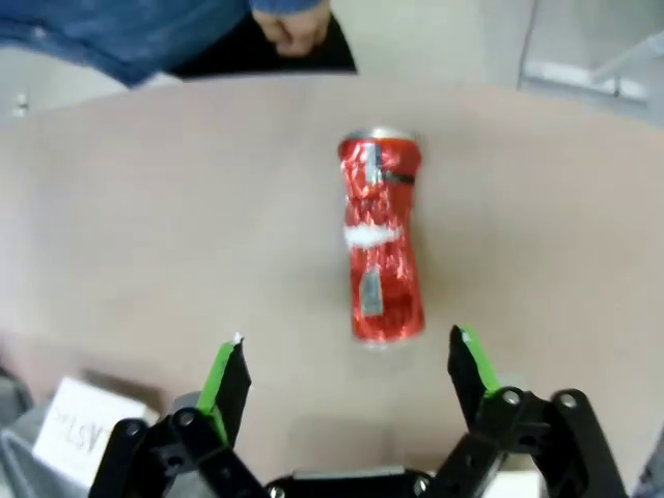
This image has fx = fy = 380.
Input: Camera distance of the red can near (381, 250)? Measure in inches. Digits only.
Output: 8.9
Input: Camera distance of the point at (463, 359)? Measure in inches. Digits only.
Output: 4.8
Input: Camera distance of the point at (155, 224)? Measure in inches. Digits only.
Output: 12.0
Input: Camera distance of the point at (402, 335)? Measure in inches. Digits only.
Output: 9.0
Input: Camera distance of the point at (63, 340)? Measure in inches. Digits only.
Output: 14.0
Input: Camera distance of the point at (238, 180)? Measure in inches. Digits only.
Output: 11.2
